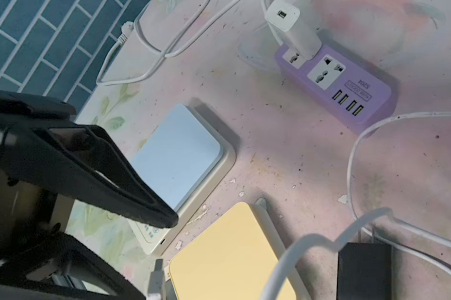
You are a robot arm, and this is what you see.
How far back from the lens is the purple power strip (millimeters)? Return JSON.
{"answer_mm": 350}

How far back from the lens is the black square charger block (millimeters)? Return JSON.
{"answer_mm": 296}

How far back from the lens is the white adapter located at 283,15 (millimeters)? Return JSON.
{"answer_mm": 362}

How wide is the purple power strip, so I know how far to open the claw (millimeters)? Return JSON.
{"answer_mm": 59}

